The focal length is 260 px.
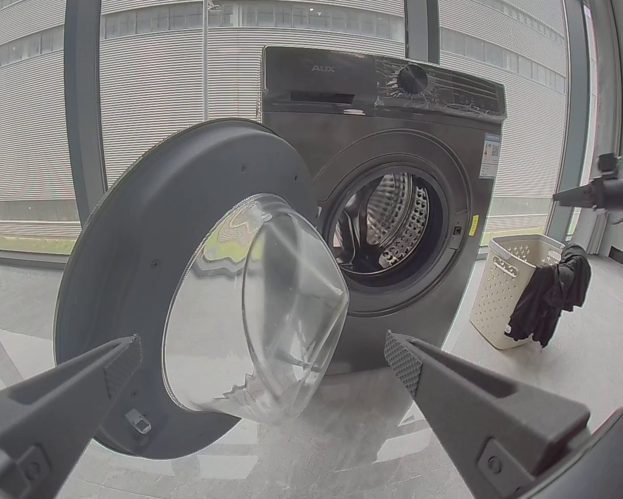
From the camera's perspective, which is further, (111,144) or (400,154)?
(111,144)

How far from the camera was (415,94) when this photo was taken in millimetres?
460

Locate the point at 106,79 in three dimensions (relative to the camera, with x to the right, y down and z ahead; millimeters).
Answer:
(-860, -718, 759)

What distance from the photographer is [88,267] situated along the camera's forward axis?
135 millimetres

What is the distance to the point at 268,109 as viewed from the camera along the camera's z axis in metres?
0.424

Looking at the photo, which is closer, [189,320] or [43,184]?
[189,320]

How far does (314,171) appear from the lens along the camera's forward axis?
49.4 centimetres

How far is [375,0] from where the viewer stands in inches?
34.35

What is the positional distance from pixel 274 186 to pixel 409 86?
0.365 meters

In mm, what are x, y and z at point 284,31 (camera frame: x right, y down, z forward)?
(-73, -890, 863)

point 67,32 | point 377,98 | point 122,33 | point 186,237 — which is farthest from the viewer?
point 122,33

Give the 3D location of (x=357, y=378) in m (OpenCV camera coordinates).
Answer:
(0.147, 0.392, 0.793)

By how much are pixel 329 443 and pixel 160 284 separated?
0.635 m

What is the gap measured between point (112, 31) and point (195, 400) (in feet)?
4.441

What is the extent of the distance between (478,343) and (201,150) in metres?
1.130

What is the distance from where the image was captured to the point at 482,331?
0.969 metres

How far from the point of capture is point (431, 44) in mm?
879

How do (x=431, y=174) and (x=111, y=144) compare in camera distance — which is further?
(x=111, y=144)

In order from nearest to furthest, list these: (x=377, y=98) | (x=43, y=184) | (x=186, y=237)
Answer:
1. (x=186, y=237)
2. (x=377, y=98)
3. (x=43, y=184)

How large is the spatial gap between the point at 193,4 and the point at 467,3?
135.2 centimetres

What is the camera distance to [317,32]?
35.17 inches

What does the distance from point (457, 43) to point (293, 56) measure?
118.9 centimetres

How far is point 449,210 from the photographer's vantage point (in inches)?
24.26
